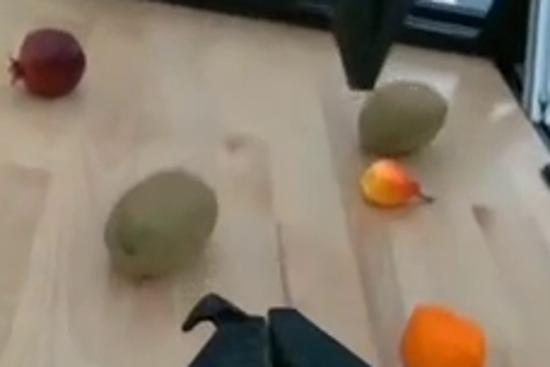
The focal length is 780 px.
Operator: Judging by the image, how wide do you think the red fruit at x=49, y=61 is? Round it.
Robot: Close to 5 cm.
Operator: The red fruit at x=49, y=61 is how far from the camera? Round it.
Robot: Around 54 cm.
